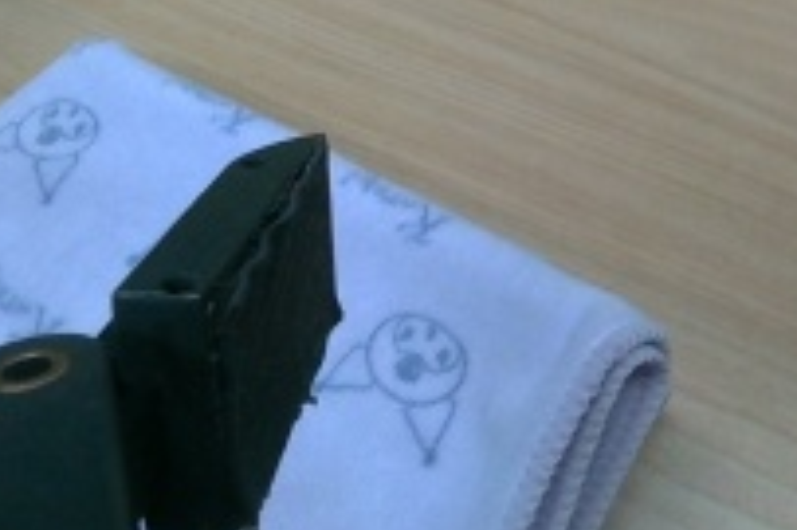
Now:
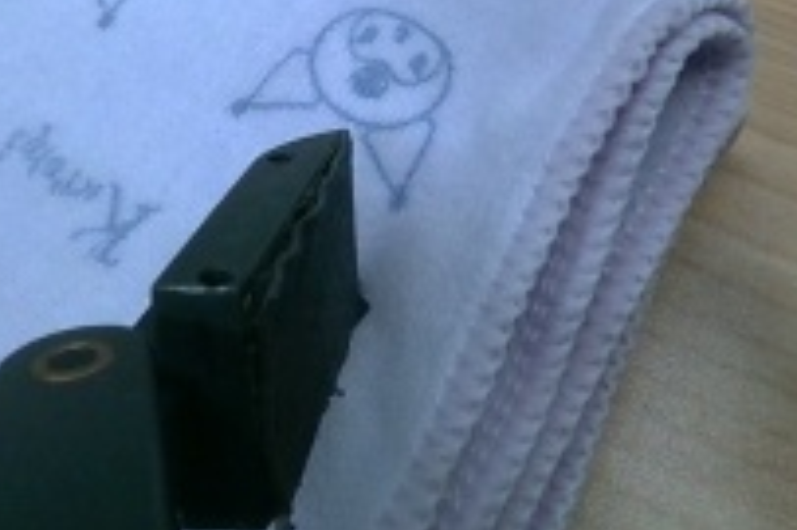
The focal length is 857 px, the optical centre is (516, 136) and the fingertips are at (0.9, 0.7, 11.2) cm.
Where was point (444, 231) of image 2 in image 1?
[463, 488]
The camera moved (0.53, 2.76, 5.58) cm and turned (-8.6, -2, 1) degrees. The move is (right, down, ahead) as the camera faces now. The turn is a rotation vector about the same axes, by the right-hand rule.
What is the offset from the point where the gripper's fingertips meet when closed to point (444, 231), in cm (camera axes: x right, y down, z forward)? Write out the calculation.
Match in image 1: (463, 488)
Lens distortion: small
Without the rotation = (463, 488) rotated by (8.6, 2, -1) degrees = (500, 346)
Parallax in y = 346 - 231 = 115 px
Pixels from centre = 346 - 136 = 210 px
Depth = (focal length * move down - pixels from centre * move ahead) / parallax = (857 * 2.76 - 210 * 5.58) / 115 = (2365.32 - 1171.8) / 115 = 1193.52 / 115 = 10.4 cm
Right of the camera = (x - centre x) * depth / focal length = (444 - 516) * 10.4 / 857 = -0.9 cm
Down from the camera = (y - centre y) * depth / focal length = (231 - 136) * 10.4 / 857 = 1.2 cm
Offset = (right, down, depth) - fingertips = (-0.9, 1.2, 10.4) - (0.9, 0.7, 11.2) = (-1.8, 0.5, -0.8) cm
If I closed now, would that point be between the fingertips? yes
